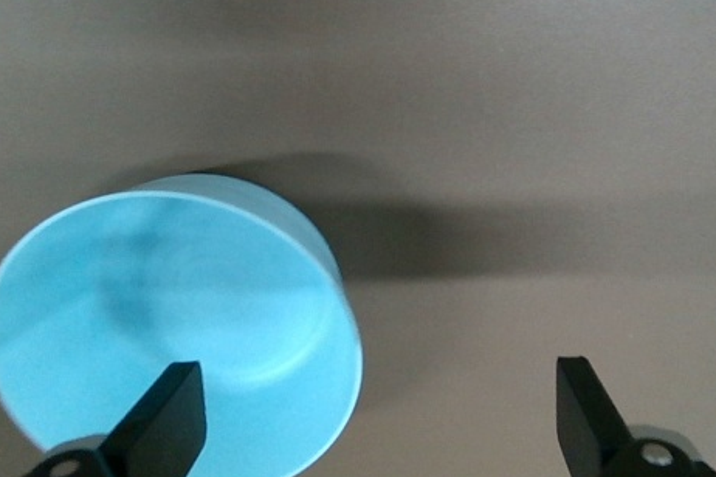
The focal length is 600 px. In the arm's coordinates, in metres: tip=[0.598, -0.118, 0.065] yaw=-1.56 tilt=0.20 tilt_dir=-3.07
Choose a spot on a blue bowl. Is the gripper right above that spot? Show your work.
Blue bowl: at (202, 268)
Going straight down, the gripper lands at: (388, 253)
Gap right in the picture ≈ -0.072 m
Gap up in the picture ≈ -0.004 m
Picture right, in the arm's axes = (cos(yaw), sin(yaw)) = (cos(-1.56), sin(-1.56)) = (0.011, -1.000)
Picture up, in the arm's axes = (-sin(yaw), cos(yaw)) = (1.000, 0.011)
Move = gap right * picture right + gap up * picture up = -0.072 * (0.011, -1.000) + (-0.004) * (1.000, 0.011) = (-0.005, 0.072) m
New position = tip + move = (0.598, -0.118) + (-0.005, 0.072) = (0.593, -0.046) m
Distance to move = sqrt((-0.005)^2 + 0.072^2) = 0.072 m
Lined up (within 0.02 m)? 0.072 >= 0.02, so no
